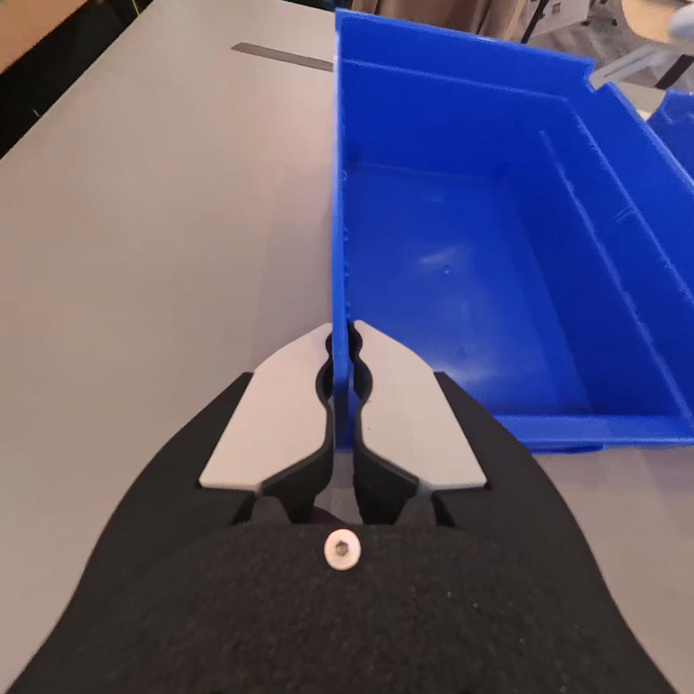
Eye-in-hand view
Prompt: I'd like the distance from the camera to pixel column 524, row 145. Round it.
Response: About 28 centimetres.

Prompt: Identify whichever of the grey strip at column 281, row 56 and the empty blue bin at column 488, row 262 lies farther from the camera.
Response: The grey strip.

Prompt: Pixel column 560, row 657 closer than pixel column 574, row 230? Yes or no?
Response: Yes.

